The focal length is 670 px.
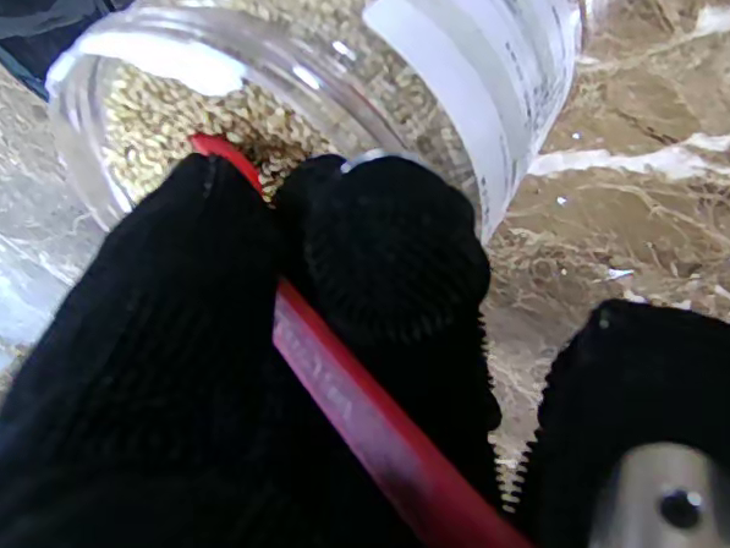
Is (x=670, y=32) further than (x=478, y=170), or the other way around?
(x=670, y=32)

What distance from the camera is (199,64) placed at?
102 millimetres

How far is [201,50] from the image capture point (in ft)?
0.330

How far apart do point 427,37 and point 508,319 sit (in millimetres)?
160

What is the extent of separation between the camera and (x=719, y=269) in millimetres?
189

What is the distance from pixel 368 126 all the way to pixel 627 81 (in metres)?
0.092

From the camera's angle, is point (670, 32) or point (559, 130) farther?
point (559, 130)

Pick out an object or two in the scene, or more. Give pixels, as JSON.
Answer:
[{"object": "red scoop", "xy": [389, 449]}]

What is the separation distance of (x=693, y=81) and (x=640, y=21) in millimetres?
20

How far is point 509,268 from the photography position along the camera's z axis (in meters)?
0.231

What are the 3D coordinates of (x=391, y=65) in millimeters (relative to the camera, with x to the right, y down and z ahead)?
(4, -33, 105)

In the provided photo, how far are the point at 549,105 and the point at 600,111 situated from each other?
0.040 metres

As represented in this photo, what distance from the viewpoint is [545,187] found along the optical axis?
0.199m

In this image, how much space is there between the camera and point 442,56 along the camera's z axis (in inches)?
4.34

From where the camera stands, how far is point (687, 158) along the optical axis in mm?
169

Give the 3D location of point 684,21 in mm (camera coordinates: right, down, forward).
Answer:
(73, -57, 146)

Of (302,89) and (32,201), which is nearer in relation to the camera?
(302,89)

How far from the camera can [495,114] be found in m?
0.118
